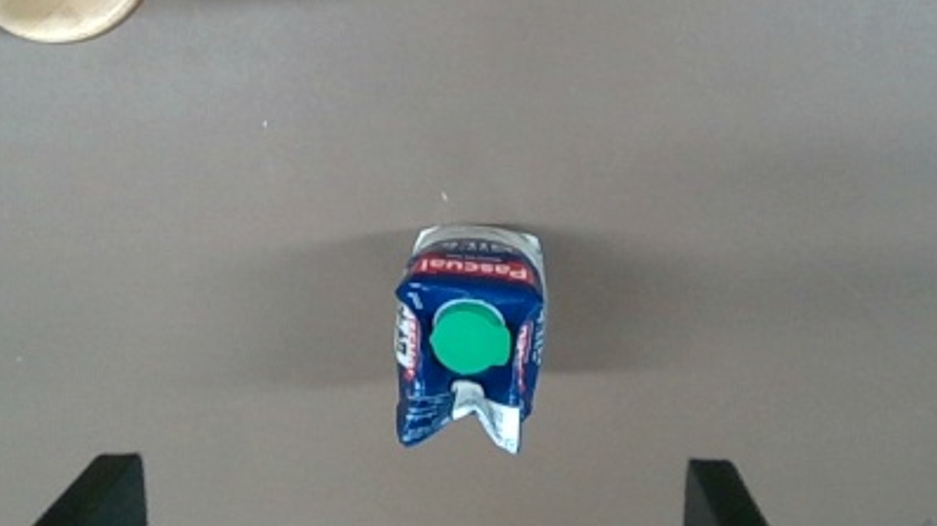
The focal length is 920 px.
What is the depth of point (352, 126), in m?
0.590
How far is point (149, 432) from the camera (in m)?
0.612
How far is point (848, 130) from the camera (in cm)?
58.6
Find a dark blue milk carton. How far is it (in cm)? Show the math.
Pixel: (473, 298)
Endpoints: (398, 334), (541, 340)
Apparent span = √((541 - 398)² + (340 - 334)²) = 143 px
True span ≈ 6.8 cm
Depth = focal length · true span / apparent span = 920 · 6.8 / 143 = 43.7 cm
